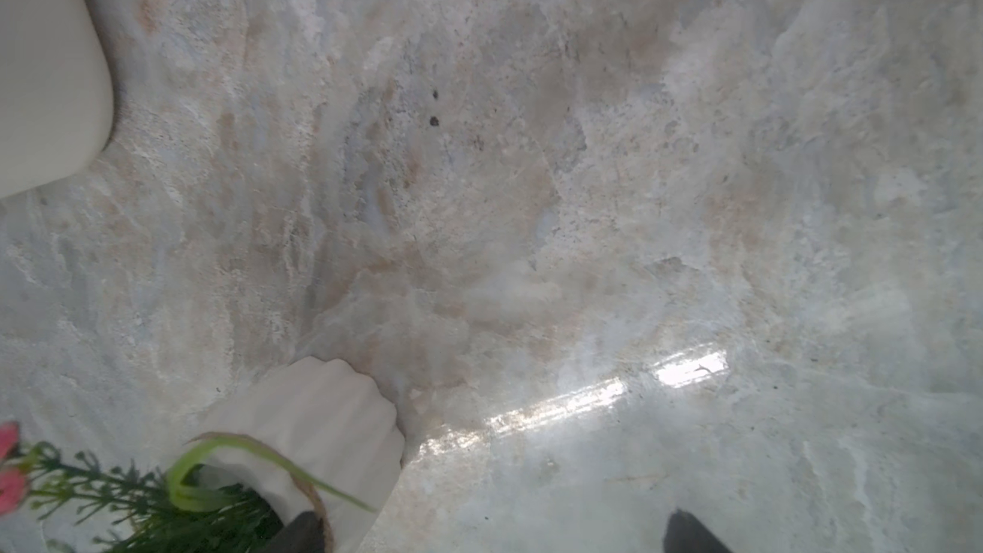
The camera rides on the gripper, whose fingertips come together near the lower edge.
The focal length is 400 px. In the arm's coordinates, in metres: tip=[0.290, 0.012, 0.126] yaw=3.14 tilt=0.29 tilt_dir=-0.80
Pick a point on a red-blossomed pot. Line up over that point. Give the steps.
Red-blossomed pot: pixel (319, 412)
Spot straight below the gripper: (554, 344)
Error right in the picture ≈ -0.113 m
Error up in the picture ≈ -0.027 m
Picture right, in the arm's axes = (cos(yaw), sin(yaw)) = (cos(3.14), sin(3.14)) = (-1.000, 0.002)
Picture up, in the arm's axes = (-sin(yaw), cos(yaw)) = (-0.002, -1.000)
Move = error right × picture right + error up × picture up = -0.113 × (-1.000, 0.002) + (-0.027) × (-0.002, -1.000) = (0.113, 0.027) m
Goal = tip + move = (0.290, 0.012) + (0.113, 0.027) = (0.403, 0.039) m
Length of the move = √(0.113² + 0.027²) = 0.116 m
Lined up already (within 0.02 m)? 0.116 ≥ 0.02, so no
